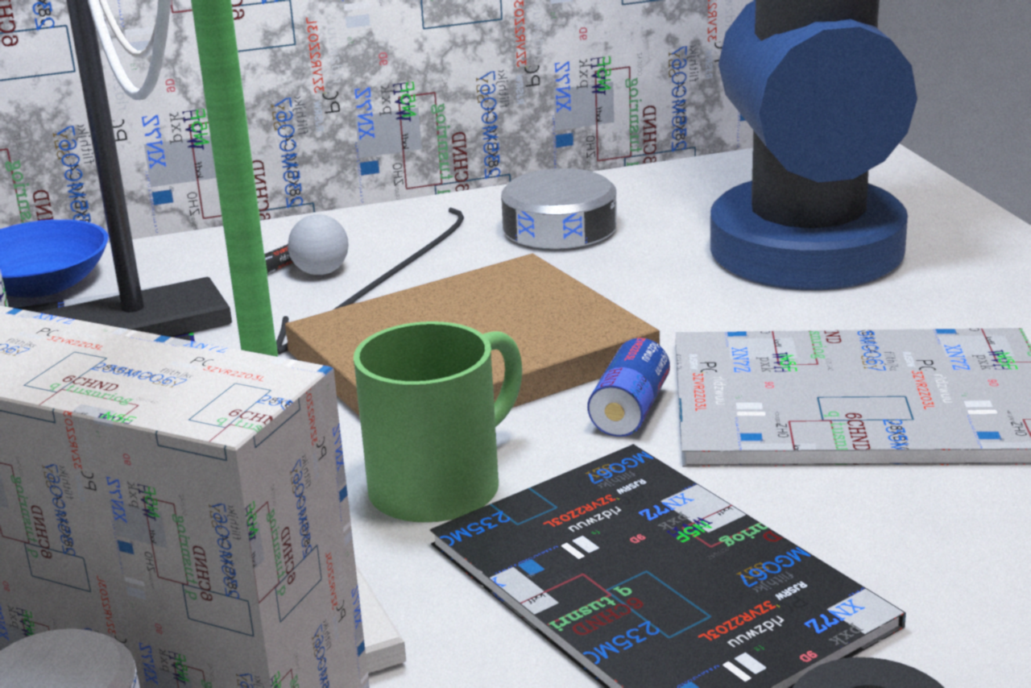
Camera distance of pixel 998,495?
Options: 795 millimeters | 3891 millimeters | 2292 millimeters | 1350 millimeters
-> 795 millimeters
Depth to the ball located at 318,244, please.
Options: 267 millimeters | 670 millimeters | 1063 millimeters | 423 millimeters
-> 1063 millimeters
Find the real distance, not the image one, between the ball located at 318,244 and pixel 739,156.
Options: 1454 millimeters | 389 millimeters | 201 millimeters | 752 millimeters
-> 389 millimeters
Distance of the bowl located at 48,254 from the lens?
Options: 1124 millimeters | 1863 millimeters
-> 1124 millimeters
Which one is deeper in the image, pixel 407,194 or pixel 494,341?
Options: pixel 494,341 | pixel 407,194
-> pixel 407,194
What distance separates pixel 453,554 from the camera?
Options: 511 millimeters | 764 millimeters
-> 764 millimeters
